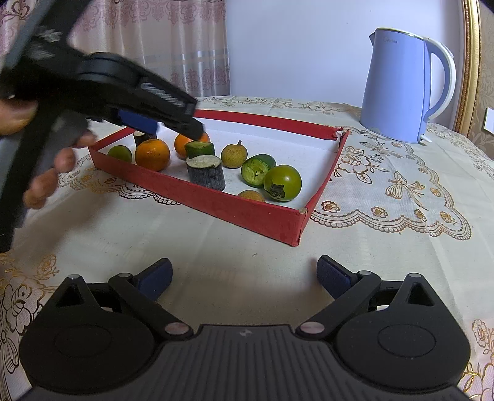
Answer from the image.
[request] Suppose the picture is shown in a mirror. Does the orange located at x=151, y=155 then appear on the left?
A) yes
B) no
[reply] B)
[request] To reach the green round fruit located at x=282, y=180 starting at the orange located at x=151, y=155, which would be the wrong way to move in the image, right or left?
A) right
B) left
[reply] B)
[request] Going straight to the green round fruit located at x=282, y=180 from the dark cut cylinder located at x=204, y=169, does the wrist move toward the image's right or left side?
A) left
B) right
[reply] B)
